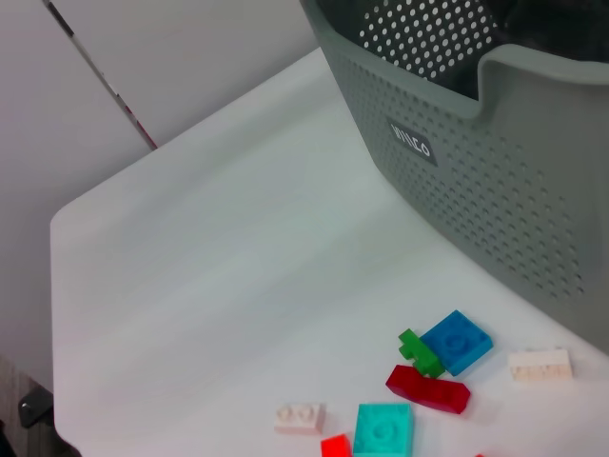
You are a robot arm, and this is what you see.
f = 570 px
### between pixel (443, 172) and pixel (332, 294) which is further from camera
pixel (332, 294)

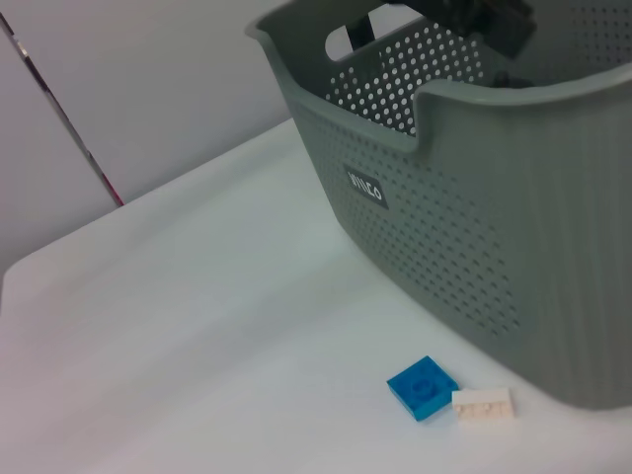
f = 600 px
### between pixel (320, 377) and pixel (374, 277) which is further from camera
pixel (374, 277)

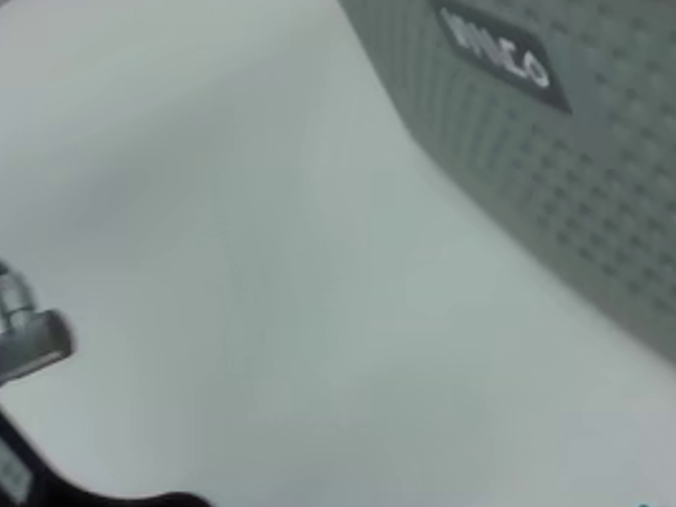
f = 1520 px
### between pixel (351, 150) and pixel (460, 162) which is further from camera
pixel (351, 150)

